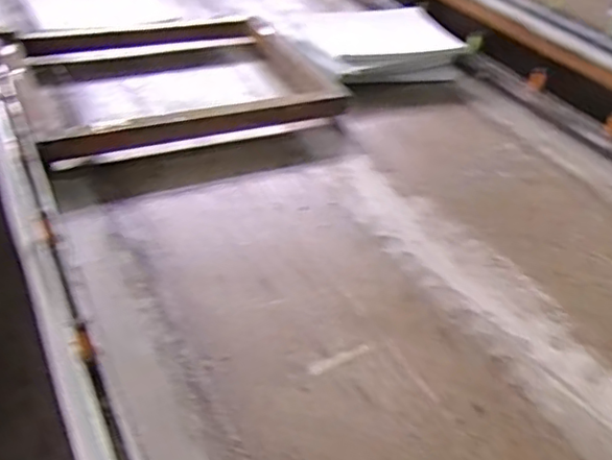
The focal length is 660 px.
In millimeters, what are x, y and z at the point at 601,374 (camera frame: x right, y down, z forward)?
(321, 158, 710)

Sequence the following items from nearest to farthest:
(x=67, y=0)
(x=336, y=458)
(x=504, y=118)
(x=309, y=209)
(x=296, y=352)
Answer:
(x=336, y=458), (x=296, y=352), (x=309, y=209), (x=504, y=118), (x=67, y=0)

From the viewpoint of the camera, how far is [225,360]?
697 millimetres

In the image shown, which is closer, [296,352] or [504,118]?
[296,352]

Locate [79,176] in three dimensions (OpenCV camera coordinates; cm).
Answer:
(-33.4, -7.9, 98.2)

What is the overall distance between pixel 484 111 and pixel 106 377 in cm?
84.9

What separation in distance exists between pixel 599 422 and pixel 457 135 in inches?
23.45

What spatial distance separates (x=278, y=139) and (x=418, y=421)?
22.63 inches

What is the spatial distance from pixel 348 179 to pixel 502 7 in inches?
37.67

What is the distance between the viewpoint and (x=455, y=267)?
84.0cm

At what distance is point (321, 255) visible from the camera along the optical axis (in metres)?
0.853

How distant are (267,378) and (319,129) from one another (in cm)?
53.7

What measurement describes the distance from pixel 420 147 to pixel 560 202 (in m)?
0.240

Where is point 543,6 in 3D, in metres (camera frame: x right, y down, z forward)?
(0.592, -0.557, 1.619)

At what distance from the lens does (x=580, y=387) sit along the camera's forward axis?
693 mm

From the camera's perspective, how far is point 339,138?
3.607 feet

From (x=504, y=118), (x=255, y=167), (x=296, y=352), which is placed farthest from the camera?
(x=504, y=118)

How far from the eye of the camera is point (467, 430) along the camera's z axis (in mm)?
642

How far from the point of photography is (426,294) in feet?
2.621

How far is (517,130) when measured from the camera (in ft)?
3.826

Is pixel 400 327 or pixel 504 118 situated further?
pixel 504 118

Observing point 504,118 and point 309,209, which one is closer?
point 309,209

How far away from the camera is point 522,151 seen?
1.109 meters
